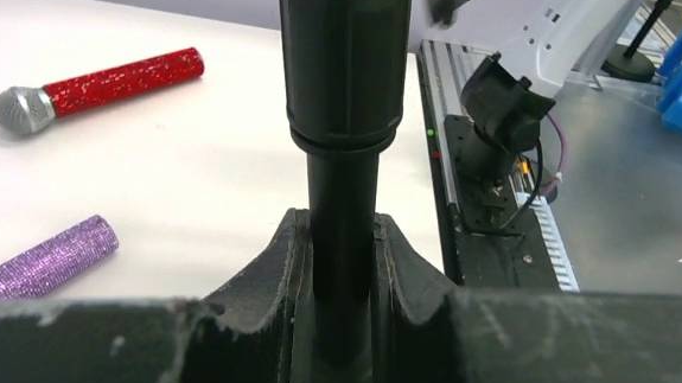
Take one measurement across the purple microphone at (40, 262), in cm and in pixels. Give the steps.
Physical size ≈ 3.6 cm
Opposite edges: (33, 248), (54, 288)
Size in the image = √((54 - 33)² + (288 - 248)²) = 45 px
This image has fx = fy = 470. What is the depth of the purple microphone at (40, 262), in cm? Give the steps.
Distance = focal length × physical size / size in the image = 470 × 3.6 / 45 = 37.6 cm
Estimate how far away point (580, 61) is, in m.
0.799
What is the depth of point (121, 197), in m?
0.465
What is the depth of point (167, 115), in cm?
55.8
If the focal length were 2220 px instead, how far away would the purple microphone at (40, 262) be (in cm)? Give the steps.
Distance = focal length × physical size / size in the image = 2220 × 3.6 / 45 = 177.6 cm
